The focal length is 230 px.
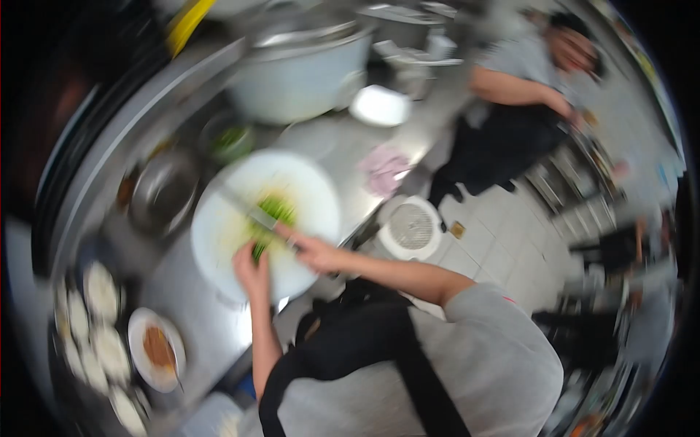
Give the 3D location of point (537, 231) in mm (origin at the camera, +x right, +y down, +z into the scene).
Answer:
(1662, 34, 1474)

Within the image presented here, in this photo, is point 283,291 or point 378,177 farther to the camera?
point 378,177

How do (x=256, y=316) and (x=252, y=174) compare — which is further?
(x=252, y=174)

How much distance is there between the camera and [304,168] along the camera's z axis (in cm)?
52.3

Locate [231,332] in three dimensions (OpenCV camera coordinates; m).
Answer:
(-0.271, 0.240, 0.419)

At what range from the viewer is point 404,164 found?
567 millimetres

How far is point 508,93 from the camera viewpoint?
0.52m

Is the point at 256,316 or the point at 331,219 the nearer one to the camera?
the point at 256,316

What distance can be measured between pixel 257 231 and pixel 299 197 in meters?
0.12

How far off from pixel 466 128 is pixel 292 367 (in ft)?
3.69

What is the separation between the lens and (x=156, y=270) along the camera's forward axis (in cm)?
45.8

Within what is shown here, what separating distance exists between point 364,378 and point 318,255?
0.26 m

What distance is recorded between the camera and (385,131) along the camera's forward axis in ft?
2.01

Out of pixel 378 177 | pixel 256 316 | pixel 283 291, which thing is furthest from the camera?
pixel 378 177

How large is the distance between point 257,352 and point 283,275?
0.18 meters

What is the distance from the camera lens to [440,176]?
1182 millimetres

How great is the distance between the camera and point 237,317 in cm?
43.0

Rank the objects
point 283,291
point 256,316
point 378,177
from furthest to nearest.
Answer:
point 378,177, point 283,291, point 256,316

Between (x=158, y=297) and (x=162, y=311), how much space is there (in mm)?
43

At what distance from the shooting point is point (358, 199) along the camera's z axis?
514 mm

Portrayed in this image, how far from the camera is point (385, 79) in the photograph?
2.032 feet

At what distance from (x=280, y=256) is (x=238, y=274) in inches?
3.97

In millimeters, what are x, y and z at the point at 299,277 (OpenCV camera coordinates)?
(-110, 108, 464)
